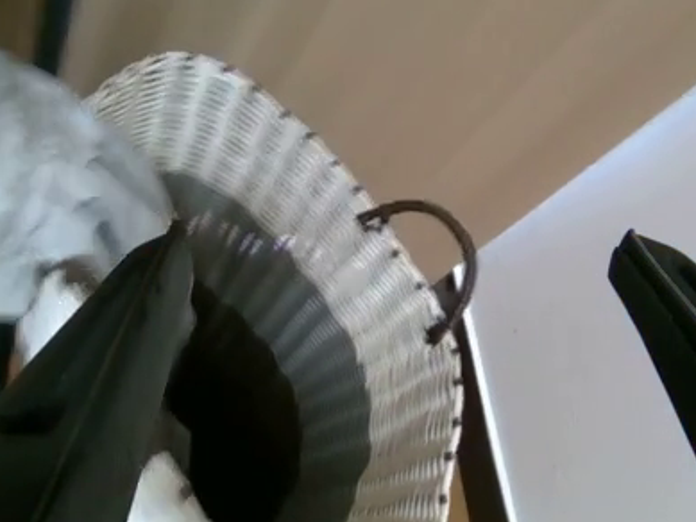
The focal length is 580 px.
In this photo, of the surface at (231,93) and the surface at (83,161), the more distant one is the surface at (231,93).
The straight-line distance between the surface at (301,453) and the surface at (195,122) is 41.3 centimetres.
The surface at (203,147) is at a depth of 62.5 centimetres.
